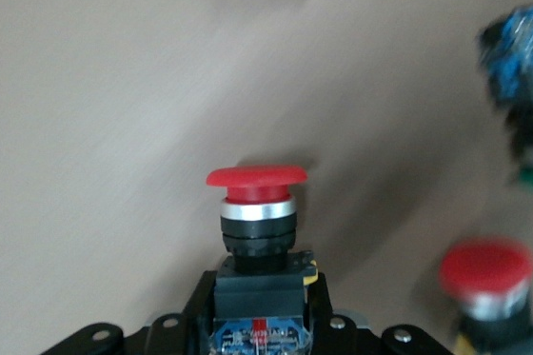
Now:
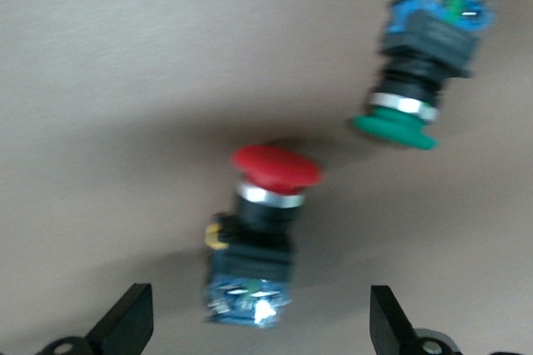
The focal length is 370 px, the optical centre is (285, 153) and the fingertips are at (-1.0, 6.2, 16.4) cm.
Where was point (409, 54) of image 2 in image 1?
out of view
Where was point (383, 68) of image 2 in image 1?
[520, 134]
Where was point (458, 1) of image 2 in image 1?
out of view
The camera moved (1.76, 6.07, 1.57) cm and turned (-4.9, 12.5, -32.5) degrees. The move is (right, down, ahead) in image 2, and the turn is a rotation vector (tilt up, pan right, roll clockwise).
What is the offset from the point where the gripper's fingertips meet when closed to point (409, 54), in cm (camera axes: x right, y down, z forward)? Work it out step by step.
In image 1: out of view, so can't triangulate
Depth ~ 15.9 cm
Right of the camera = (x - centre x) * depth / focal length = (409 - 285) * 15.9 / 370 = 5.3 cm
Down from the camera = (y - centre y) * depth / focal length = (54 - 153) * 15.9 / 370 = -4.3 cm
Offset = (right, down, depth) - fingertips = (5.3, -4.3, 15.9) - (-1.0, 6.2, 16.4) = (6.3, -10.5, -0.5) cm
Is that point where the fingertips would close? no
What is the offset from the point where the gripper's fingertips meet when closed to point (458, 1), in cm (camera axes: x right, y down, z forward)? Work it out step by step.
In image 1: out of view, so can't triangulate
Depth ~ 15.4 cm
Right of the camera = (x - centre x) * depth / focal length = (458 - 285) * 15.4 / 370 = 7.2 cm
Down from the camera = (y - centre y) * depth / focal length = (1 - 153) * 15.4 / 370 = -6.3 cm
Offset = (right, down, depth) - fingertips = (7.2, -6.3, 15.4) - (-1.0, 6.2, 16.4) = (8.2, -12.5, -1.0) cm
Is that point where the fingertips would close? no
